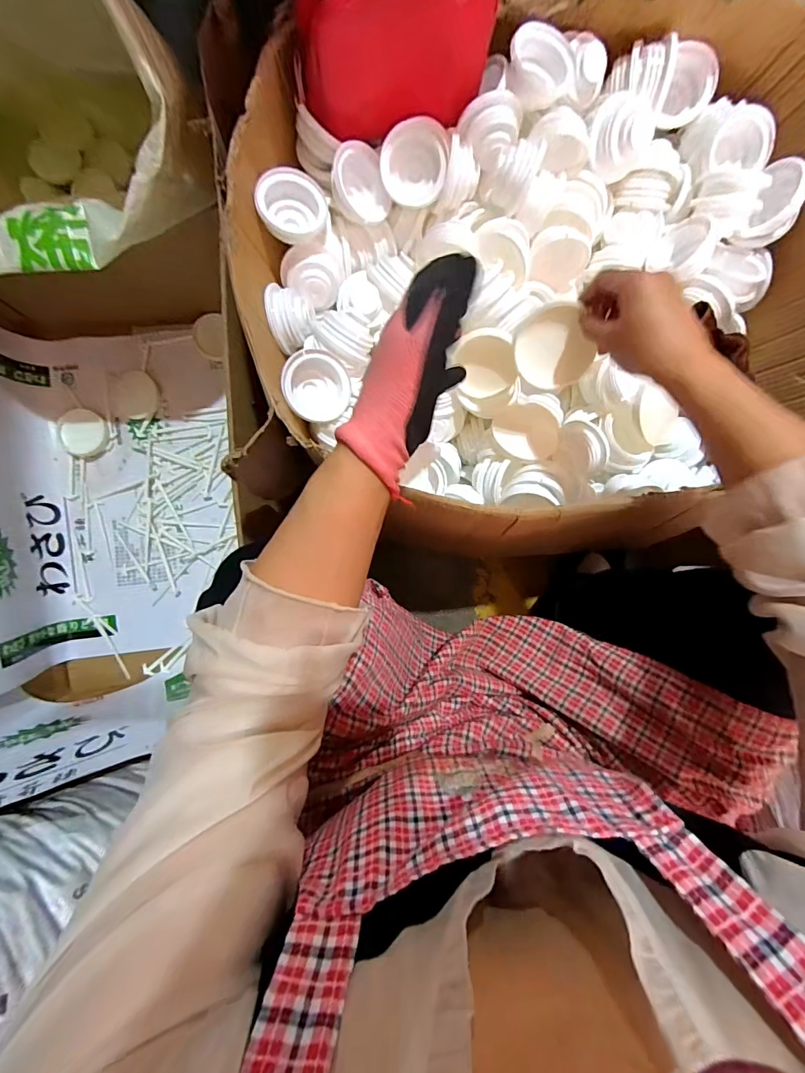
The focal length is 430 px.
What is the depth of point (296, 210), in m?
0.460
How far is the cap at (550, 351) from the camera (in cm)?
43.2
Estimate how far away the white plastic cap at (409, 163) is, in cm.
46.9
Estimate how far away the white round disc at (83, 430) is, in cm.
76.5
